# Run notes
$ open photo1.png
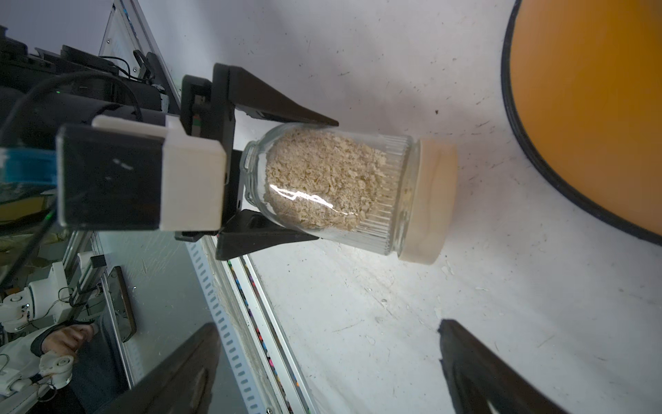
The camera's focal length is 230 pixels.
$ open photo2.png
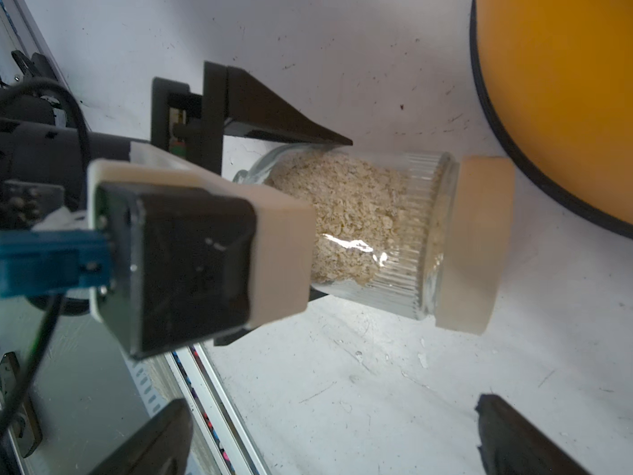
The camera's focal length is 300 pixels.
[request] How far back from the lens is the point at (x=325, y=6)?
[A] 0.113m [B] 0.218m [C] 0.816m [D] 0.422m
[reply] [B]
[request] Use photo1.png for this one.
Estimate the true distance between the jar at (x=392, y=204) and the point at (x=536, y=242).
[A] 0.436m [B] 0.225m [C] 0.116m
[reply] [C]
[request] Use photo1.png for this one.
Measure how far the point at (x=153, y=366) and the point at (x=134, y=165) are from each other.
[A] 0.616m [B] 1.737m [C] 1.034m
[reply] [A]
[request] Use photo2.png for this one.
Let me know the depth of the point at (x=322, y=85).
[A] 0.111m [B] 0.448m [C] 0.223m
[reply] [C]
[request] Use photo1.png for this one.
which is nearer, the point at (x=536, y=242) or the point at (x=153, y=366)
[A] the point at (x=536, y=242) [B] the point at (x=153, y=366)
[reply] [A]
